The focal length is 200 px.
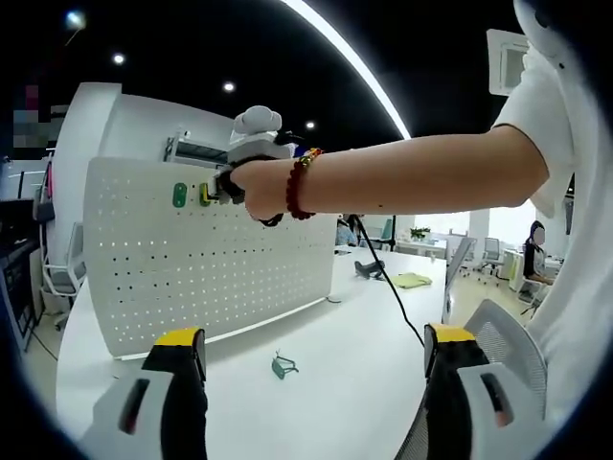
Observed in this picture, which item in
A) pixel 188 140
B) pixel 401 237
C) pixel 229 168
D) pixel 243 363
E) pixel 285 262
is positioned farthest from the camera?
pixel 401 237

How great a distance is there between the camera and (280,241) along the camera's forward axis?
0.52 m

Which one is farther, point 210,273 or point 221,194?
point 210,273

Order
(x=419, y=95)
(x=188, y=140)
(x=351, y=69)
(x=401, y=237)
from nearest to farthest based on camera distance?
(x=188, y=140) < (x=351, y=69) < (x=419, y=95) < (x=401, y=237)

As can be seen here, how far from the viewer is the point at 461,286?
127.90 inches

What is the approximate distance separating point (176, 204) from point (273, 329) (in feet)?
1.23

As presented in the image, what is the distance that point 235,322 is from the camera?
1.398 feet

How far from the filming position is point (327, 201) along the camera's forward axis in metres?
0.16

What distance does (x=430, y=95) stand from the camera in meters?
2.14

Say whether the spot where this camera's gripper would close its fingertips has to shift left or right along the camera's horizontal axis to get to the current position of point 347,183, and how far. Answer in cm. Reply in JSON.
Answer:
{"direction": "right", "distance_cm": 2.9}

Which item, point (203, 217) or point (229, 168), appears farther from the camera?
point (203, 217)

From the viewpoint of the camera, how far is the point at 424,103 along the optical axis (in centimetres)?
240.5

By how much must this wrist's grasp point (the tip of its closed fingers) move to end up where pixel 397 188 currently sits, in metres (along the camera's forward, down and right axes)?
(0.010, -0.084, 0.064)

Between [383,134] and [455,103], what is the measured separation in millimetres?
1957

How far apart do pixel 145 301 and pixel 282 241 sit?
0.36 m

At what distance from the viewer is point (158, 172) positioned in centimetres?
26.5

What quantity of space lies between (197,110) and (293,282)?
300.1cm

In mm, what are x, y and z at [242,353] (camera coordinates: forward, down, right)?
(360, 251, -146)

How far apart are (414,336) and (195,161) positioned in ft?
9.64

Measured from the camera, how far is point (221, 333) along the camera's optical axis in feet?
1.31

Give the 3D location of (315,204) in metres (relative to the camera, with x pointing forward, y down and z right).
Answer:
(0.165, -0.025, 0.003)

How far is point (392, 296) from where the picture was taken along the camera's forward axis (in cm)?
76.2

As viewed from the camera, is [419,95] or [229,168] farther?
[419,95]

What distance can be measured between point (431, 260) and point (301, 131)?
351.8 centimetres

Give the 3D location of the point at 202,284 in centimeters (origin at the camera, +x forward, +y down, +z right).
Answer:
(35.9, 10.0, -22.1)

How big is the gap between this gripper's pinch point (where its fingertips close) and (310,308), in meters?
0.54

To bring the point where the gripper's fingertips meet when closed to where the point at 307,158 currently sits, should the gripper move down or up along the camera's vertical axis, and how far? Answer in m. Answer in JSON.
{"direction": "up", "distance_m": 0.116}
